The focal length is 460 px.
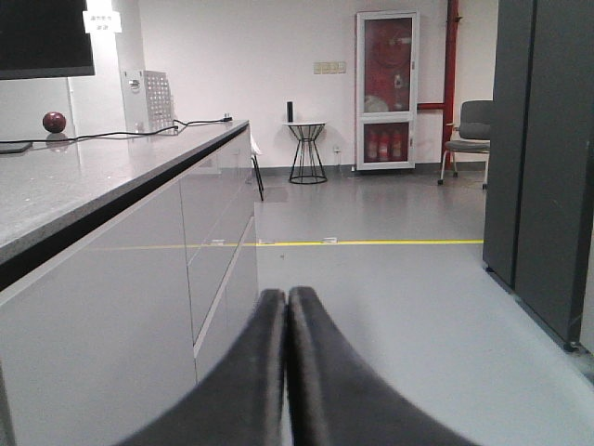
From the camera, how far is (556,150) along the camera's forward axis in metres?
1.819

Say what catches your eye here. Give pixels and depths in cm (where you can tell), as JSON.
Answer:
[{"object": "stone counter", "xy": [103, 171]}, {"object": "dark cabinet", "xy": [543, 158], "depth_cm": 192.1}]

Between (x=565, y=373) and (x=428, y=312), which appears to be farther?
(x=428, y=312)

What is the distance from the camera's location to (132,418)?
64.6 centimetres

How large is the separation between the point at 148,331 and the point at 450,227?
3063 mm

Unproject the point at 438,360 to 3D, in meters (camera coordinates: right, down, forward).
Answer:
(0.594, 0.603, 1.776)

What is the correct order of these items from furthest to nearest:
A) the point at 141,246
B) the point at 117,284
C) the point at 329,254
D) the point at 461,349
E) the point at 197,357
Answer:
the point at 329,254 > the point at 461,349 > the point at 197,357 > the point at 141,246 > the point at 117,284

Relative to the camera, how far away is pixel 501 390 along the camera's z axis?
5.211ft

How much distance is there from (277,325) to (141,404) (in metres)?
0.673

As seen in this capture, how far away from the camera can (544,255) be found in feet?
6.332

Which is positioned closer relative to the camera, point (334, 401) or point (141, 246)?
point (334, 401)

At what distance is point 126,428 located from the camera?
2.049ft

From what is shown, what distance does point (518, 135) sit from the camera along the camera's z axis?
2.137 metres

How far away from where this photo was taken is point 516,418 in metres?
1.452

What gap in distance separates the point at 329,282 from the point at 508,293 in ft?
2.920

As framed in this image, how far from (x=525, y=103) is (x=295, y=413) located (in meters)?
2.306

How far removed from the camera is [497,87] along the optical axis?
2.338m

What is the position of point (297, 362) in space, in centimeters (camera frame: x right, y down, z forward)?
(0.3, 3.0, 8.8)
